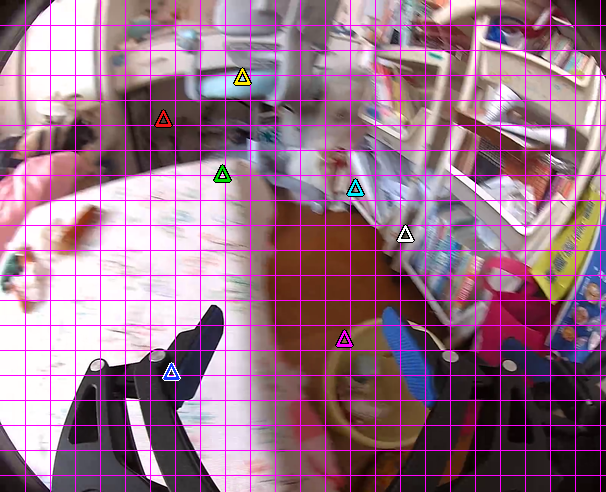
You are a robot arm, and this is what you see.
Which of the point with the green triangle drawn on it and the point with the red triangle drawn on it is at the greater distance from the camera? the point with the red triangle drawn on it
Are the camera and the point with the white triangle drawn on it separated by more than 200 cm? no
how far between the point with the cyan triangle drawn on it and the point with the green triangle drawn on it 60.8 cm
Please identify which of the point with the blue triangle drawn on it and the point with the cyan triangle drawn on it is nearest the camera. the point with the blue triangle drawn on it
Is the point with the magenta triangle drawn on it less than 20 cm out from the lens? no
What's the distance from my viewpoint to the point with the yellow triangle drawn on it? 50.6 cm
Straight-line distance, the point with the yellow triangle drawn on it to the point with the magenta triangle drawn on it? 67.5 cm
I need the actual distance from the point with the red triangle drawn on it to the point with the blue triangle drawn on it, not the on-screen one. 173.9 cm
